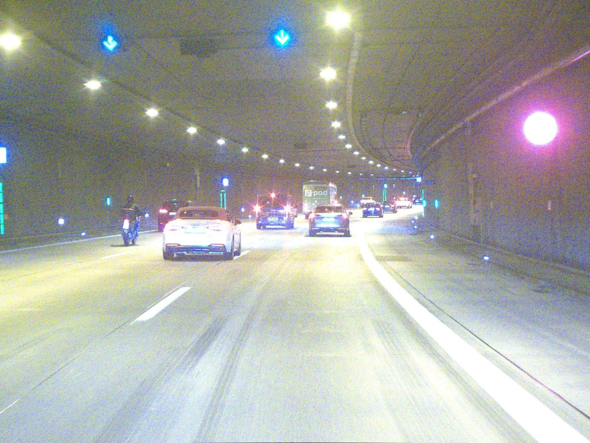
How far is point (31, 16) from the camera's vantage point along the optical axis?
80.7ft

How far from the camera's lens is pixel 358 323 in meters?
15.9

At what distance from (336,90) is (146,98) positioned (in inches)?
253

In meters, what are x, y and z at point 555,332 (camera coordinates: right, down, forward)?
(3.10, 1.31, 15.04)

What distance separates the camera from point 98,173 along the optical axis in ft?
188

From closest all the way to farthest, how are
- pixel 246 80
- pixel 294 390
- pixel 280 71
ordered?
pixel 294 390, pixel 280 71, pixel 246 80

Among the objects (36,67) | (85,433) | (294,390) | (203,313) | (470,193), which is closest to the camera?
(85,433)

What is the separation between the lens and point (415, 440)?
318 inches

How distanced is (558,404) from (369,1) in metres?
15.0

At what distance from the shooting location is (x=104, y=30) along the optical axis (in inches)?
1023

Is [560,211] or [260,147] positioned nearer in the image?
[560,211]

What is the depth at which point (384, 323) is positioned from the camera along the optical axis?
15854 millimetres

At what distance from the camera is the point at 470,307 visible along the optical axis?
59.7 feet

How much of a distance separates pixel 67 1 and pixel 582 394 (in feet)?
52.4

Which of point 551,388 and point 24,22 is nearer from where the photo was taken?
point 551,388

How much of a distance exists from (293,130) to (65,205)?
1684 cm

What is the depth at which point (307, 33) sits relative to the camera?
27017mm

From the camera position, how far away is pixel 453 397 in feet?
32.6

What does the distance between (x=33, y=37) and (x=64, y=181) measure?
1020 inches

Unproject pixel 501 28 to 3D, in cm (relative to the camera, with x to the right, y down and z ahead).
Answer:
(447, -413, 2730)

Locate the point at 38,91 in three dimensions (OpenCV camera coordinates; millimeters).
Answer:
(-7926, -3983, 38980)

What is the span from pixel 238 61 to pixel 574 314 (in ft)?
54.9
